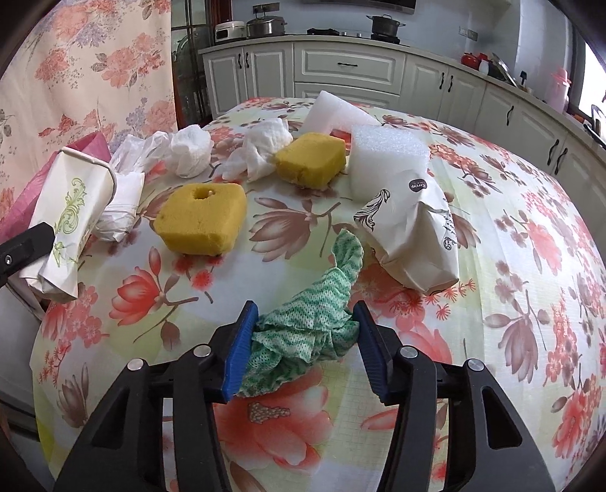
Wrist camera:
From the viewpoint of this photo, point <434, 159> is 25.9 cm away.
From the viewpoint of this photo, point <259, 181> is 22.1 cm away.
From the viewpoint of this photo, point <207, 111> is 181.4 cm away.
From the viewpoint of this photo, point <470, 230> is 17.9 cm away.
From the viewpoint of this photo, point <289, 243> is 17.1 cm away.
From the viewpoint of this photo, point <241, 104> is 40.3 cm away.
